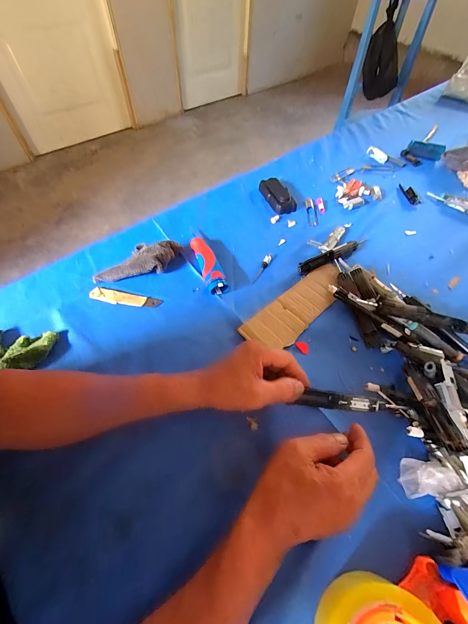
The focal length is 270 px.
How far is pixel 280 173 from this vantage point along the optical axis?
0.664m

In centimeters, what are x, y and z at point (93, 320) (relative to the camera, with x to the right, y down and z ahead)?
(-21.8, 1.3, 41.8)

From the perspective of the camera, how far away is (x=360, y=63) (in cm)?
119.1

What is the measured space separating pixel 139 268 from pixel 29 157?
80.39 inches

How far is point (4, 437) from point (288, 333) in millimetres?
359

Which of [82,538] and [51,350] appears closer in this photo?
[82,538]

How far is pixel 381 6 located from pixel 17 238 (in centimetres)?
195.0

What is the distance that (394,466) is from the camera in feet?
1.031

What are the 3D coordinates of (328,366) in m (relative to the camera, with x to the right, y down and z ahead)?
(0.136, 0.079, 0.390)

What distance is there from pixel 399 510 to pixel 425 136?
0.955 meters

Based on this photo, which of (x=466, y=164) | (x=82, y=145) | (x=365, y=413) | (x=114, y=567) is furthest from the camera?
(x=82, y=145)

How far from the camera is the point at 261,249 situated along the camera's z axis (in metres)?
0.511

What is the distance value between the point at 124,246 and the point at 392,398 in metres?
0.504

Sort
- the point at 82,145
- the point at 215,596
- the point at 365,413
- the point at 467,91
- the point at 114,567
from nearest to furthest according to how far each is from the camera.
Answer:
1. the point at 215,596
2. the point at 114,567
3. the point at 365,413
4. the point at 467,91
5. the point at 82,145

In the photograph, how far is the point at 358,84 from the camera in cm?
125.6

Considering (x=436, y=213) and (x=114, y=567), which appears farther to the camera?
(x=436, y=213)

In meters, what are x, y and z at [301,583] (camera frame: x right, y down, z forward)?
(0.063, 0.254, 0.253)

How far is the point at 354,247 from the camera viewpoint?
51.4 cm

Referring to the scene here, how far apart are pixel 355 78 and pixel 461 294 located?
1.296m

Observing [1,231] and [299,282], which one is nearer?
[299,282]

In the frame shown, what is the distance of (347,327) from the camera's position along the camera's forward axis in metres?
0.418

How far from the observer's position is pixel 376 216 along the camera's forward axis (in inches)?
22.63

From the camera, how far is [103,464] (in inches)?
12.06
